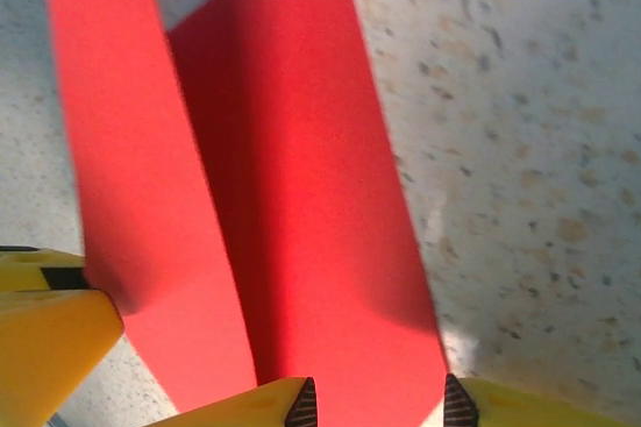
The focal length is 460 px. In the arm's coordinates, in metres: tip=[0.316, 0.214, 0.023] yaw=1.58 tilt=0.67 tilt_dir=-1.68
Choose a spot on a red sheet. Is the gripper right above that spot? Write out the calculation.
Red sheet: at (272, 63)
Spot straight below the gripper: (420, 363)
Gap right in the image ≈ -0.039 m
Gap up in the image ≈ 0.064 m
Image right, in the arm's axes = (cos(yaw), sin(yaw)) = (cos(1.58), sin(1.58)) = (-0.009, 1.000)
Image up, in the arm's axes = (-sin(yaw), cos(yaw)) = (-1.000, -0.009)
Move = gap right * image right + gap up * image up = -0.039 * (-0.009, 1.000) + 0.064 * (-1.000, -0.009) = (-0.064, -0.040) m
New position = tip + move = (0.316, 0.214) + (-0.064, -0.040) = (0.252, 0.174) m
Distance to move = sqrt((-0.064)^2 + (-0.040)^2) = 0.075 m
Lined up (within 0.02 m)? 0.075 >= 0.02, so no
